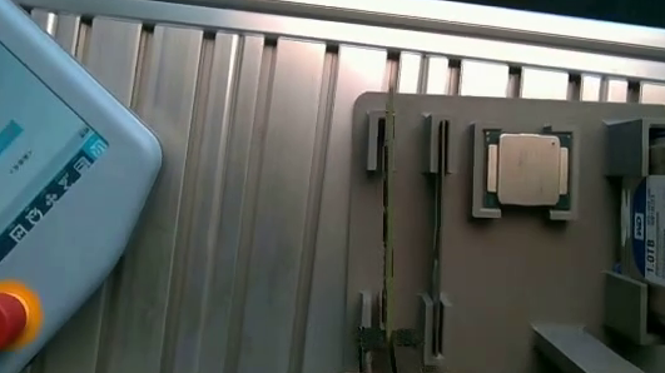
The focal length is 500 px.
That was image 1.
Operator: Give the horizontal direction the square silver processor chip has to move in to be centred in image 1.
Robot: Left.
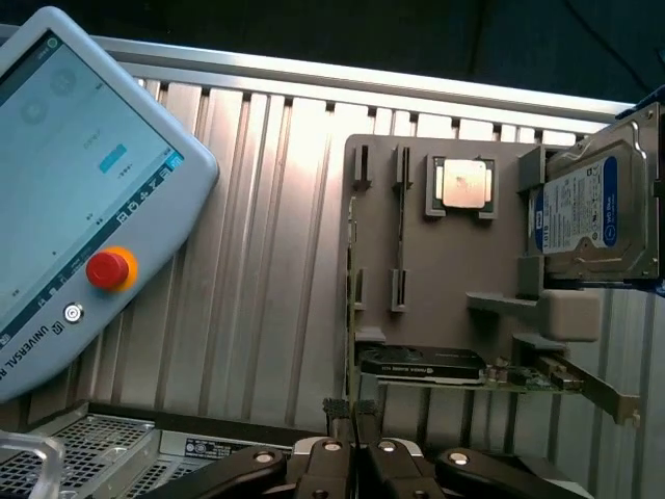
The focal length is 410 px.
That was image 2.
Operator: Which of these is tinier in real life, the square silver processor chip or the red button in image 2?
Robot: The red button.
